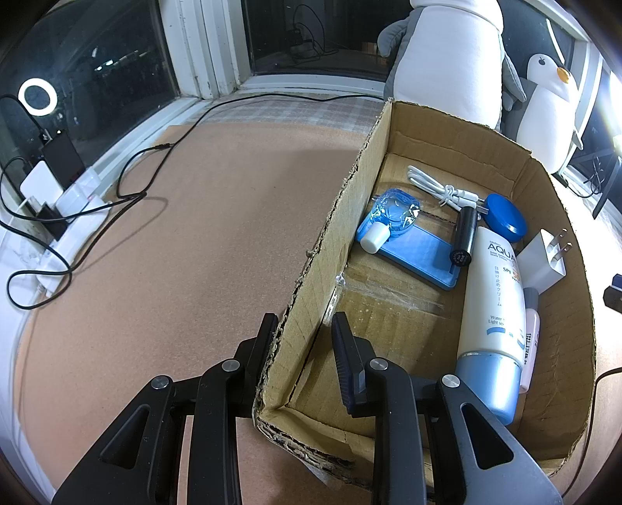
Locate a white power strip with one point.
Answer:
(79, 234)

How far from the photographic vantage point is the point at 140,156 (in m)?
0.26

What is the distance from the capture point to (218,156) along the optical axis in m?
0.24

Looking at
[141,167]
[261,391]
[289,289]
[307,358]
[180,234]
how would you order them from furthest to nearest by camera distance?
[141,167]
[180,234]
[289,289]
[307,358]
[261,391]

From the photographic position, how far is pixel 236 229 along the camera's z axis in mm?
178

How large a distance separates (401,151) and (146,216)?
0.27 meters

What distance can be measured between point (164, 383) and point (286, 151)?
9.16 inches

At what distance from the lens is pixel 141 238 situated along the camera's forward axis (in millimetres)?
179

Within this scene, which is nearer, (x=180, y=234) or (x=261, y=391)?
(x=261, y=391)

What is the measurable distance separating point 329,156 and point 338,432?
0.754 ft

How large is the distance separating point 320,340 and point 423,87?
30.3 centimetres

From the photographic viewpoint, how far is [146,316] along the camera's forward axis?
0.457 ft

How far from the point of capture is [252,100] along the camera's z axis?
0.35 m

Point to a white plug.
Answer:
[544,260]

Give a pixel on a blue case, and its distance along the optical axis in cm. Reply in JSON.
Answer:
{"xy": [415, 249], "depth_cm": 15.1}

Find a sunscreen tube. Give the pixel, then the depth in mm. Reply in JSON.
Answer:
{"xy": [491, 303], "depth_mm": 99}

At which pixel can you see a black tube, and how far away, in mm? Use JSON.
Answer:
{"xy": [464, 237], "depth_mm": 139}

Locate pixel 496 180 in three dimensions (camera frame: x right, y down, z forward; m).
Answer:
(0.199, -0.082, 0.183)

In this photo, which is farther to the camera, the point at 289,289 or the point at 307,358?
the point at 289,289

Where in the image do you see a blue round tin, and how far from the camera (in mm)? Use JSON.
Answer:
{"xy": [505, 218], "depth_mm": 148}

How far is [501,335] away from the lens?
8.4cm

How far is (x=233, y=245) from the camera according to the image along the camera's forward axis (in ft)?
0.56

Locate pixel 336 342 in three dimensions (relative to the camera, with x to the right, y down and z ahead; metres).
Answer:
(0.013, 0.036, 0.098)
